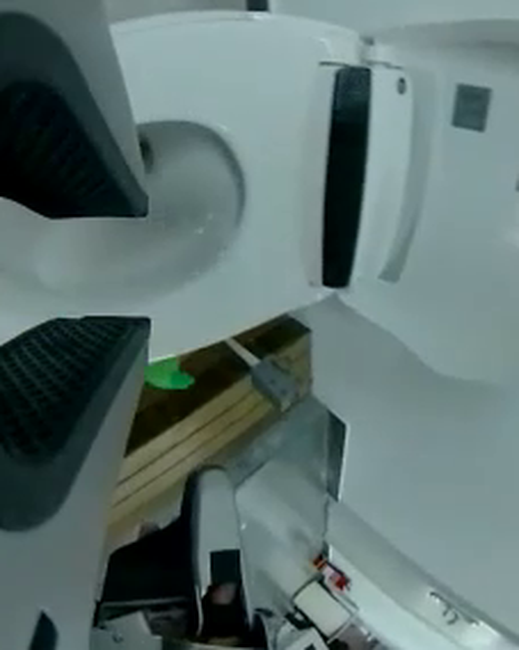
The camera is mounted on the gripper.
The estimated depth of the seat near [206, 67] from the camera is 28.7cm.
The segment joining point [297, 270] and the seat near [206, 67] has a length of 28.9cm.
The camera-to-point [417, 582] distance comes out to 159.9cm.
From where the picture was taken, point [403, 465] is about 107.1cm away.
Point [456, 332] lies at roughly 45.0cm from the camera.
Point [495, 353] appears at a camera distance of 41.8cm.
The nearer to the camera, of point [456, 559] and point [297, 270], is point [297, 270].
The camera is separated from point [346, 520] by 189.4cm.
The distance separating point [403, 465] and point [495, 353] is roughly 79.6cm.
